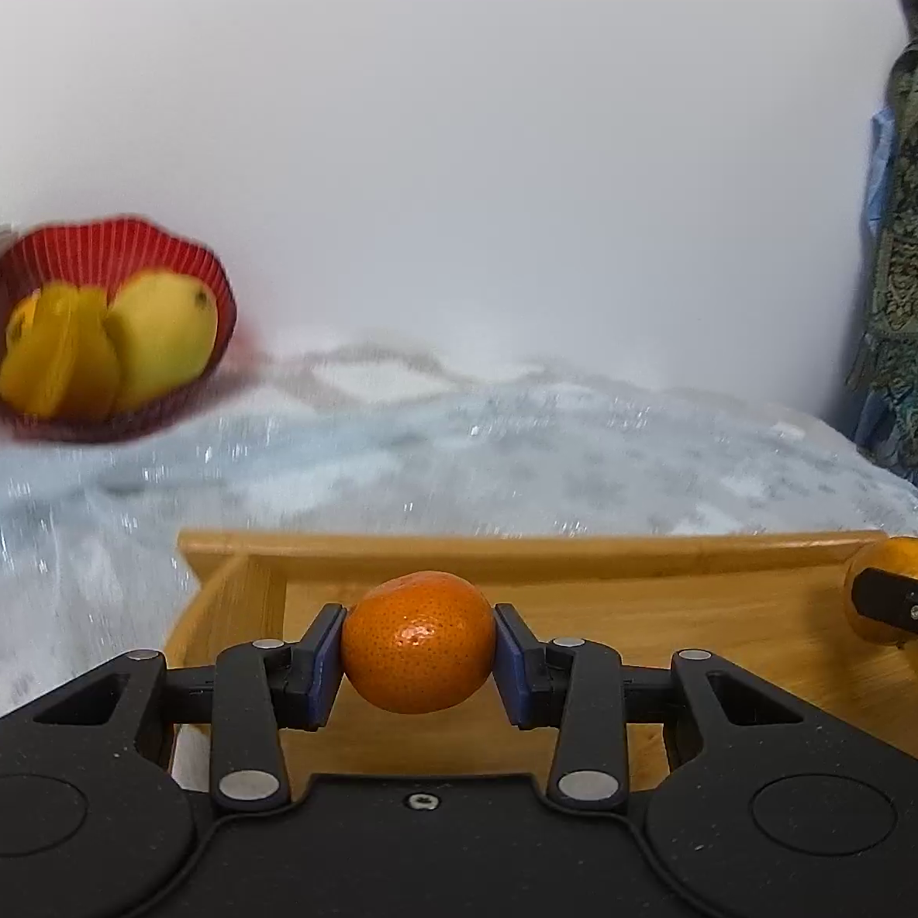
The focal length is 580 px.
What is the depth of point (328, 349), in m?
0.509
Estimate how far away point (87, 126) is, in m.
0.385
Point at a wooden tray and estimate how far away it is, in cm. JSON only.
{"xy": [619, 567], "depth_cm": 23.8}
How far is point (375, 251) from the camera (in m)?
0.489
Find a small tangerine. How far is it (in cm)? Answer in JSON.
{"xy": [418, 642], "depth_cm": 12.1}
